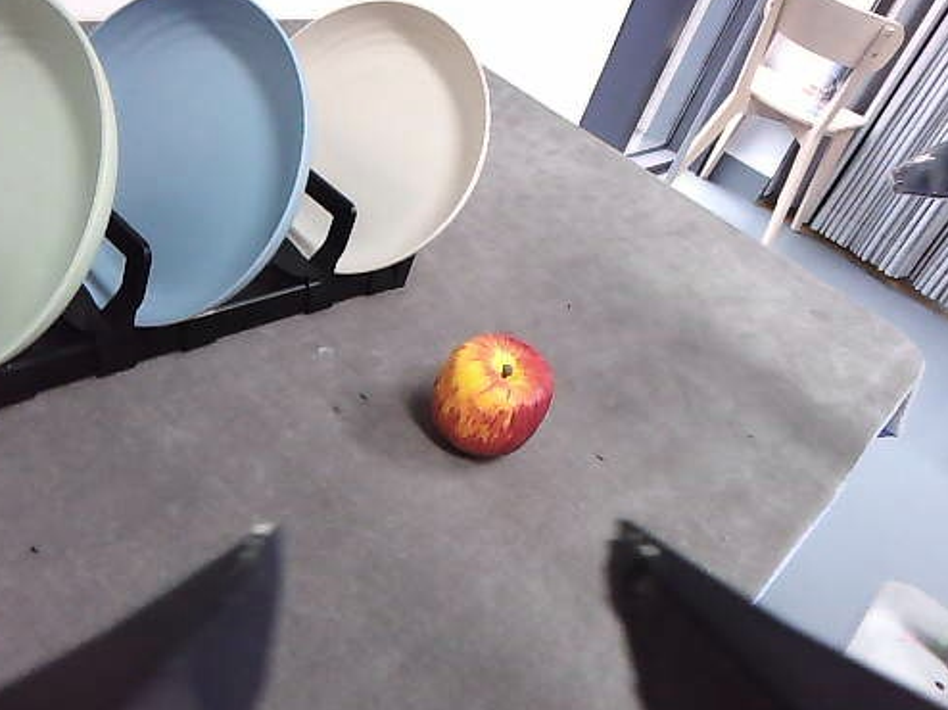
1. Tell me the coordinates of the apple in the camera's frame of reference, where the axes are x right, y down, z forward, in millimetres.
[29, 2, 515]
